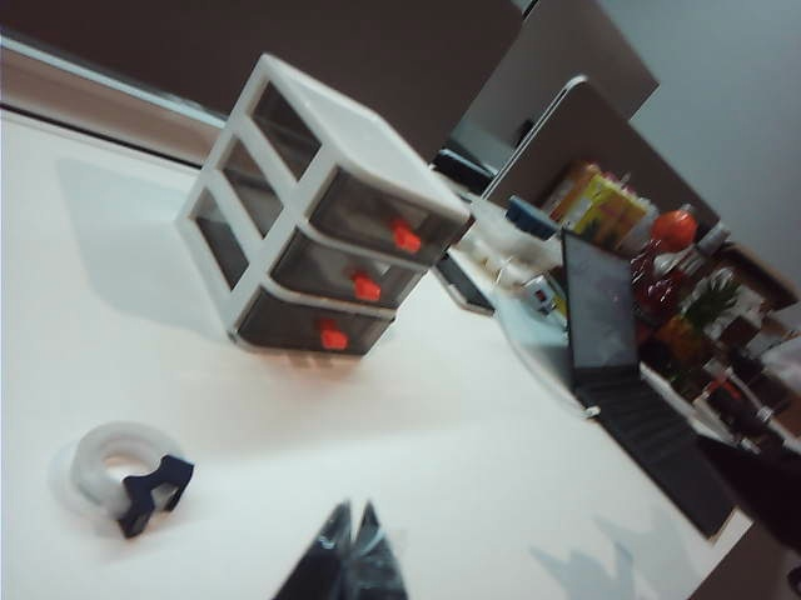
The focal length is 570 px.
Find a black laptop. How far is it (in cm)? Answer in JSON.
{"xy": [638, 418], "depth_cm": 80.9}
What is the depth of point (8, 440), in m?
0.257
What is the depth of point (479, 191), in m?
1.358
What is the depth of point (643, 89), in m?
1.853
